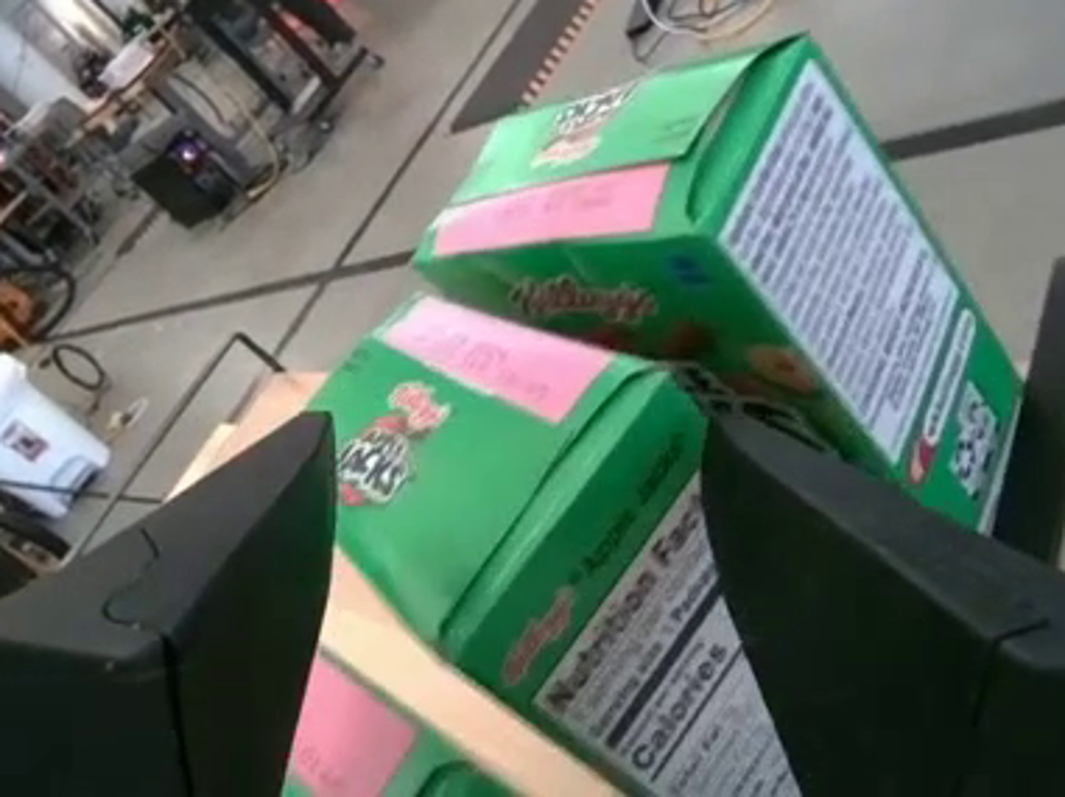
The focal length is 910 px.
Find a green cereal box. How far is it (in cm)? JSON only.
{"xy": [683, 219], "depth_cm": 12.6}
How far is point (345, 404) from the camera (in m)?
0.149
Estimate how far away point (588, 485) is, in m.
0.109
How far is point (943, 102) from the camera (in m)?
1.866
